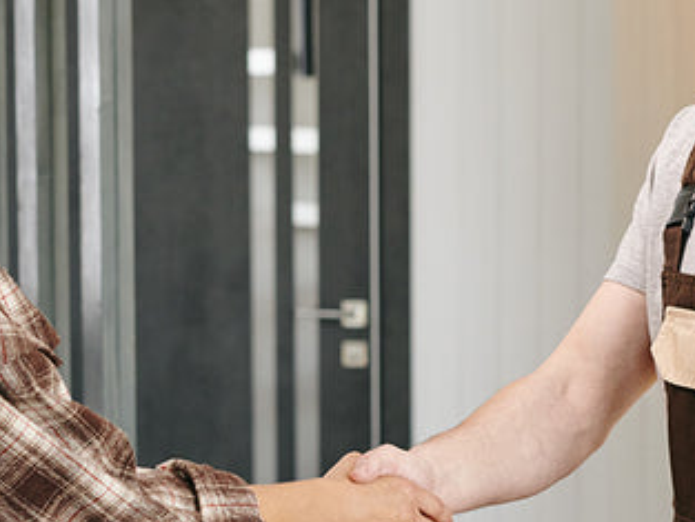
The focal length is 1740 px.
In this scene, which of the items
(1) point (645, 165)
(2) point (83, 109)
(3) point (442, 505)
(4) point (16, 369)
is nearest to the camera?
(4) point (16, 369)

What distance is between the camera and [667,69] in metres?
3.95

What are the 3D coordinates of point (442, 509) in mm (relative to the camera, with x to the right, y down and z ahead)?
(115, 297, 2101)

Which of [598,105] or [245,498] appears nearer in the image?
[245,498]

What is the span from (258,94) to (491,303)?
0.74 metres

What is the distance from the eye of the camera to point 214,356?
4.16m

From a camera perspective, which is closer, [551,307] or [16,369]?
[16,369]

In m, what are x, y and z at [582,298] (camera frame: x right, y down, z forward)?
(0.55, 0.09, 4.04)

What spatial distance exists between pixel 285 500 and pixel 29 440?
43cm

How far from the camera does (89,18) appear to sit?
2.64m

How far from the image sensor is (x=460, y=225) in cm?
403

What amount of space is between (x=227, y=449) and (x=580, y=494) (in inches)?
33.1

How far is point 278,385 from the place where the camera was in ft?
13.7

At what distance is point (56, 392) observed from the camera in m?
1.44

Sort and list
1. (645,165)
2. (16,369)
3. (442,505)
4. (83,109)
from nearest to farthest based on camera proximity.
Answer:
1. (16,369)
2. (442,505)
3. (83,109)
4. (645,165)

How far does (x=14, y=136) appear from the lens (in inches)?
110

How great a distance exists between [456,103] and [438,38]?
15 cm

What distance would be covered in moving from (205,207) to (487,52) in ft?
2.51

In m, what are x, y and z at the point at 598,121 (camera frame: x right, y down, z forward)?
(0.58, -0.32, 3.99)

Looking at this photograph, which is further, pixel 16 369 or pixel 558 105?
pixel 558 105

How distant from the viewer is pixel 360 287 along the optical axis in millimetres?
4116

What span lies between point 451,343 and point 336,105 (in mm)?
618

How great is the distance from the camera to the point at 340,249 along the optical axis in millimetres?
4116
